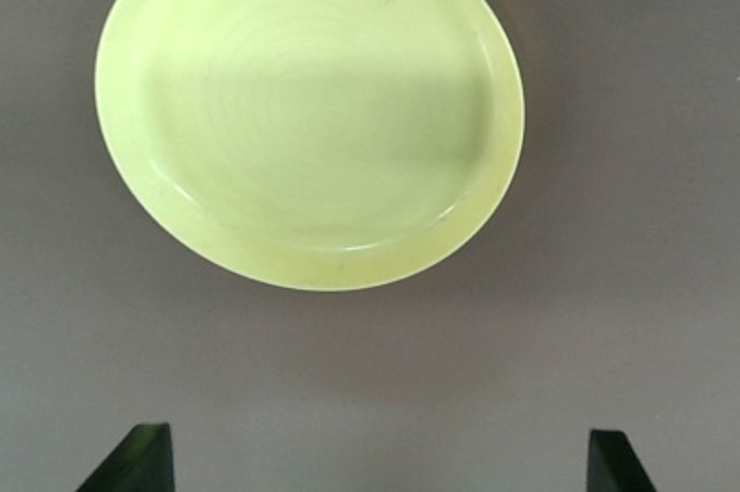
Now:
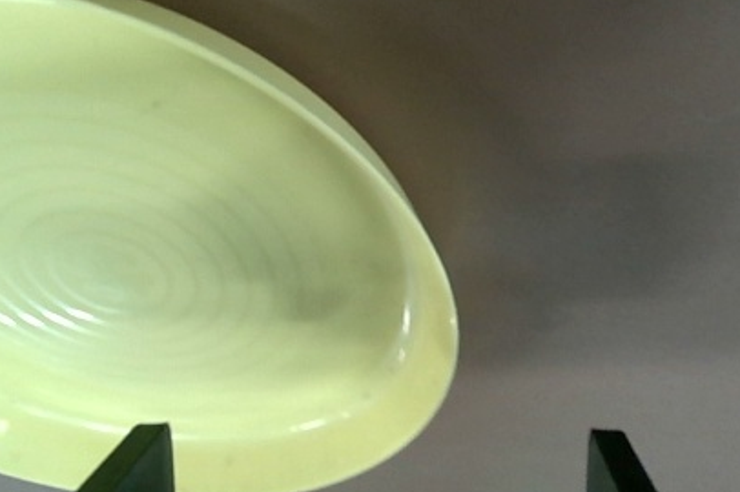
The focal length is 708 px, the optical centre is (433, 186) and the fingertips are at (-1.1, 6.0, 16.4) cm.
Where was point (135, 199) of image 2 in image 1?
[352, 65]
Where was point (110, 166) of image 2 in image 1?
[346, 40]
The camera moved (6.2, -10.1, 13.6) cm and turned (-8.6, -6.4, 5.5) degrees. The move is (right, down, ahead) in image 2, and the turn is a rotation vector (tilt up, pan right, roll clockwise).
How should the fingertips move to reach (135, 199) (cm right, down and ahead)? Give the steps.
In image 1: (352, 65)
Lens distortion: small
With the camera's turn undone = (352, 65) rotated by (8.6, 6.4, -5.5) degrees = (413, -42)
Disparity in x = 413 - 135 = 278 px
Pixels from centre = 413 - 433 = -20 px
Depth = (focal length · move right - pixels from centre · move ahead) / disparity = (708 · 6.2 - (-20) · 13.6) / 278 = (4389.6 - (-272)) / 278 = 4661.6 / 278 = 16.8 cm
Right of the camera = (x - centre x) · depth / focal length = (135 - 433) · 16.8 / 708 = -7.1 cm
Down from the camera = (y - centre y) · depth / focal length = (199 - 186) · 16.8 / 708 = 0.3 cm
Offset = (right, down, depth) - fingertips = (-7.1, 0.3, 16.8) - (-1.1, 6.0, 16.4) = (-6.0, -5.7, 0.4) cm
Between the fingers? no
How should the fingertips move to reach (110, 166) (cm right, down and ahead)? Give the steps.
In image 1: (346, 40)
Lens distortion: small
With the camera's turn undone = (346, 40) rotated by (8.6, 6.4, -5.5) degrees = (404, -68)
Disparity in x = 404 - 110 = 294 px
Pixels from centre = 404 - 433 = -29 px
Depth = (focal length · move right - pixels from centre · move ahead) / disparity = (708 · 6.2 - (-29) · 13.6) / 294 = (4389.6 - (-394.4)) / 294 = 4784 / 294 = 16.3 cm
Right of the camera = (x - centre x) · depth / focal length = (110 - 433) · 16.3 / 708 = -7.4 cm
Down from the camera = (y - centre y) · depth / focal length = (166 - 186) · 16.3 / 708 = -0.5 cm
Offset = (right, down, depth) - fingertips = (-7.4, -0.5, 16.3) - (-1.1, 6.0, 16.4) = (-6.3, -6.5, -0.1) cm
Between the fingers? no
